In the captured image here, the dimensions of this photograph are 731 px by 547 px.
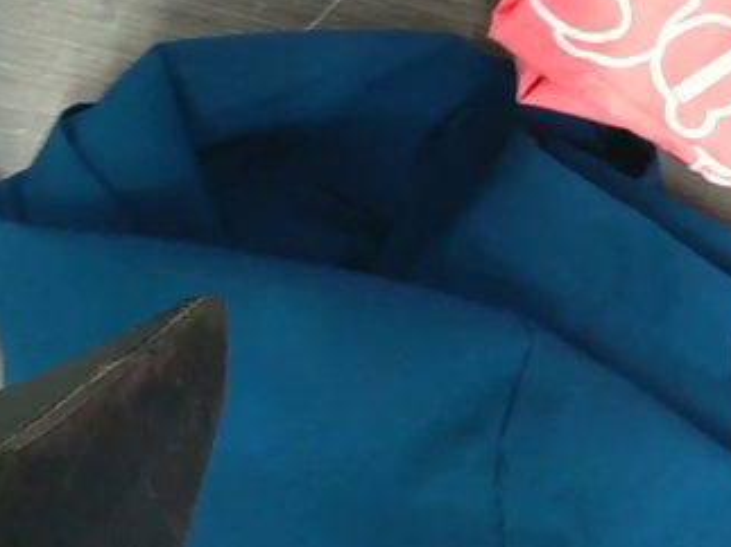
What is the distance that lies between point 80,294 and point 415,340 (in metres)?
0.070

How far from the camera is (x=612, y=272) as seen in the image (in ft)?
0.743

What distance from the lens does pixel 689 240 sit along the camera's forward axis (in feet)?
0.805

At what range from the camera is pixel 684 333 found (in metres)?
0.235

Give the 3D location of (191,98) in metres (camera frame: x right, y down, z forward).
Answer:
(-0.038, -0.039, 0.201)

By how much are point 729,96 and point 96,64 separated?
0.156 m

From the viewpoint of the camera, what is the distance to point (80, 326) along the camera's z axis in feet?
0.617

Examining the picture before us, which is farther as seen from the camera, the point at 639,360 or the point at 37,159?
the point at 639,360

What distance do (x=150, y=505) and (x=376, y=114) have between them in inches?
4.92

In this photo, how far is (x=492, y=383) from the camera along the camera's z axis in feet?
0.694

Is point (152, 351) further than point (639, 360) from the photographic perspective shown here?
No

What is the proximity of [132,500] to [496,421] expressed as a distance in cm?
11.5

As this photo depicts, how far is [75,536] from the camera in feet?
0.339

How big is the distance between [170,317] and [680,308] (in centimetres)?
14.9

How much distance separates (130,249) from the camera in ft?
0.605

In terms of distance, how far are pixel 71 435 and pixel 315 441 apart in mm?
110

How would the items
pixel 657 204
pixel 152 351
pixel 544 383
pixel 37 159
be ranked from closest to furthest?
pixel 152 351
pixel 37 159
pixel 544 383
pixel 657 204

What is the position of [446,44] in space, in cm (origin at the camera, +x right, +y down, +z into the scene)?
(2.1, -5.9, 22.6)

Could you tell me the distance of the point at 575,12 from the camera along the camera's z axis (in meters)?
0.192

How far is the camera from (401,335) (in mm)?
202

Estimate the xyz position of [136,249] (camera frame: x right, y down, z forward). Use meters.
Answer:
(-0.045, -0.005, 0.185)

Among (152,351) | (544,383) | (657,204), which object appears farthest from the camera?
(657,204)

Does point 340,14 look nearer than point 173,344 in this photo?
No
